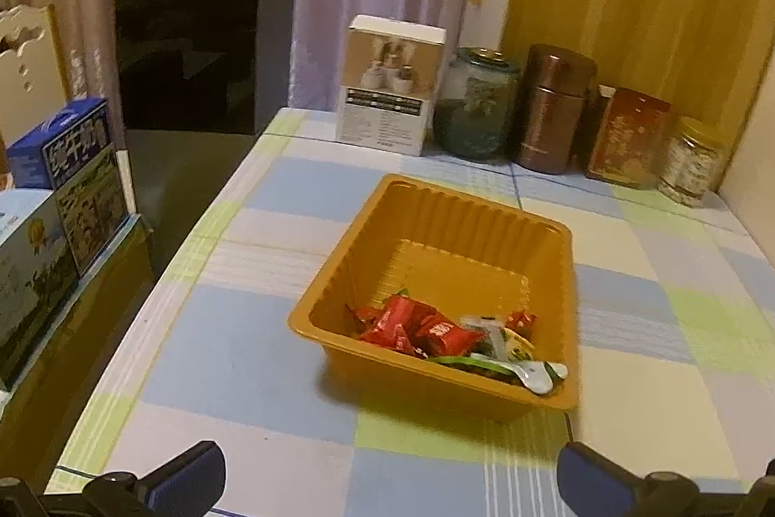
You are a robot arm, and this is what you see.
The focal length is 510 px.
With x growing to the right, is centre_x minus the blue carton at (69, 156)'s x less than zero? -> no
If a hand at the photo's centre reaches for the blue carton at (69, 156), does it go right or left? -> left
